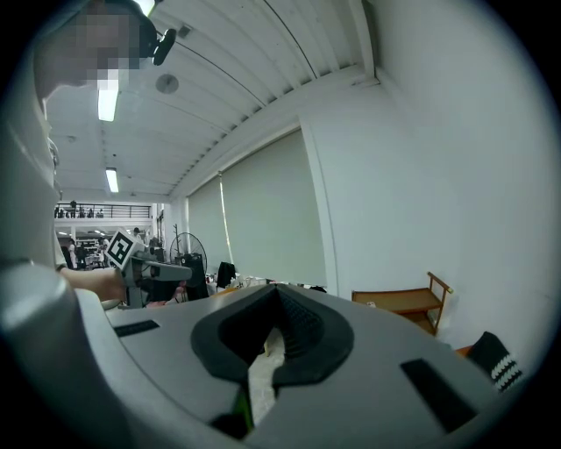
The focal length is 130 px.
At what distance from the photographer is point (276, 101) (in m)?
1.476

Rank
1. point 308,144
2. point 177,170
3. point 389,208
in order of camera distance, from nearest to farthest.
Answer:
point 389,208
point 308,144
point 177,170

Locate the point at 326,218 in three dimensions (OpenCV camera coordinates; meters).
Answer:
(0.444, -0.011, 1.213)

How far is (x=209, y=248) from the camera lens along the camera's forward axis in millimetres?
2569

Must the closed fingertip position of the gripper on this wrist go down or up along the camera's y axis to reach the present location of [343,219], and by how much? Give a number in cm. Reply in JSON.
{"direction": "up", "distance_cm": 5.6}

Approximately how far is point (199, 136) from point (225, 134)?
44.3 cm

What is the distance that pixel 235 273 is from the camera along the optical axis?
215.5 cm

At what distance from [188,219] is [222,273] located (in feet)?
6.615

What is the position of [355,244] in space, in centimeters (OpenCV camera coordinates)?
(66.7, 21.4, 106.1)

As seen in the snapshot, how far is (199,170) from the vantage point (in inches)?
94.04

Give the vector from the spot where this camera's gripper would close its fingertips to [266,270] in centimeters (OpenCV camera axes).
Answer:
(-17.3, 65.1, 165.4)

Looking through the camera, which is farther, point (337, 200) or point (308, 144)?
point (308, 144)

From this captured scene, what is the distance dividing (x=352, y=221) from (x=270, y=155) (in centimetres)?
133.7

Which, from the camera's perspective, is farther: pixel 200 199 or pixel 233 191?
pixel 200 199

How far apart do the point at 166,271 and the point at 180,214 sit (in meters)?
3.799

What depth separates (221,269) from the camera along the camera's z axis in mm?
2177

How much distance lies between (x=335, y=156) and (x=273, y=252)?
131.6 cm

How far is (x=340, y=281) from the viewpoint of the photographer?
1118 millimetres

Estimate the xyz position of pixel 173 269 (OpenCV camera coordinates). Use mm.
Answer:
(-206, 97, 207)

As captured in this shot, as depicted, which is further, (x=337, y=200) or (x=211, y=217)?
(x=211, y=217)

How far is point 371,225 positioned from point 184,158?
3157 millimetres

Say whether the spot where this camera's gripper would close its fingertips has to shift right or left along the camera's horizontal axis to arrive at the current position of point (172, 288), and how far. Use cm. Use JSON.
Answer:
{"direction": "left", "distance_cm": 21.1}

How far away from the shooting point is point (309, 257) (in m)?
1.422

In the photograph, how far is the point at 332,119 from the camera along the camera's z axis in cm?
114.5

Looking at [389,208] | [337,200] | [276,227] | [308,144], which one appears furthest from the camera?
[276,227]

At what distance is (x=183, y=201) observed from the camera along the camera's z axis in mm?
3173

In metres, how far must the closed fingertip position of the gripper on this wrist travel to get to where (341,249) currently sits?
1.191
